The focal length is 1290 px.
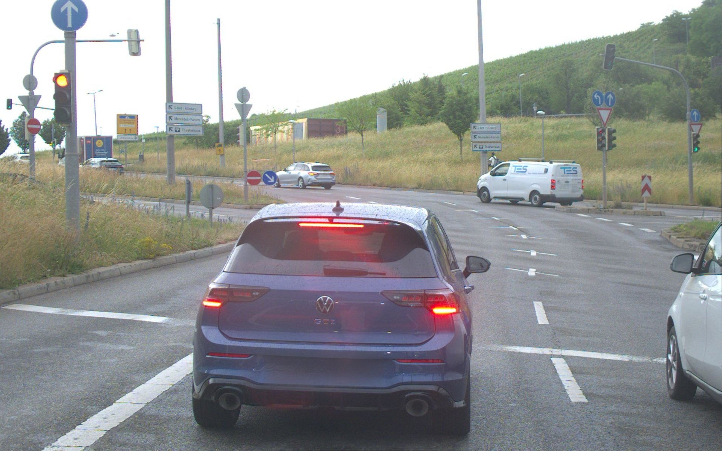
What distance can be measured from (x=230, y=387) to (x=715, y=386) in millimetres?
3378

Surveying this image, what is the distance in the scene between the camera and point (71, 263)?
18.8 metres

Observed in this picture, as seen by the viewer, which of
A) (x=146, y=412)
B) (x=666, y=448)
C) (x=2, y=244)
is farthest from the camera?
(x=2, y=244)

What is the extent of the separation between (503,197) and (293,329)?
1904 inches

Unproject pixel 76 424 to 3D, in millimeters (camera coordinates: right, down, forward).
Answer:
(-1822, 1306, 8311)

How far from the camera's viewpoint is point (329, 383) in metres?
7.50

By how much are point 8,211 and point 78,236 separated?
135cm

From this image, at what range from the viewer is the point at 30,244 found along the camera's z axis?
1724 centimetres

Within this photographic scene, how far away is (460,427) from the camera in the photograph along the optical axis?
7.66 m

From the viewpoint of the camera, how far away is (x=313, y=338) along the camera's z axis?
7.53 metres

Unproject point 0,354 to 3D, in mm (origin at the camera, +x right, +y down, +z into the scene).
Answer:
(-3227, 1198, 11598)

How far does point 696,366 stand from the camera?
9444 mm

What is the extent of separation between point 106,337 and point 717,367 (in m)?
6.57

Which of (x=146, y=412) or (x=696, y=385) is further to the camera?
(x=696, y=385)

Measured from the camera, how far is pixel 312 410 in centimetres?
751

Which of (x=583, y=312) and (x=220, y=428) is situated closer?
(x=220, y=428)

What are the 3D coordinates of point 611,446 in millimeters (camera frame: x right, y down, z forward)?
(1561, 1387, 7964)

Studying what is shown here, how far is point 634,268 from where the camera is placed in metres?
24.6

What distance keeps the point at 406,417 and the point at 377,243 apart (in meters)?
1.06

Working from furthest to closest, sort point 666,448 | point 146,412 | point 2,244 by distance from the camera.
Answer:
1. point 2,244
2. point 146,412
3. point 666,448

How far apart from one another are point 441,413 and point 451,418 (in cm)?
7

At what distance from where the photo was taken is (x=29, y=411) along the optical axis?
8880 millimetres
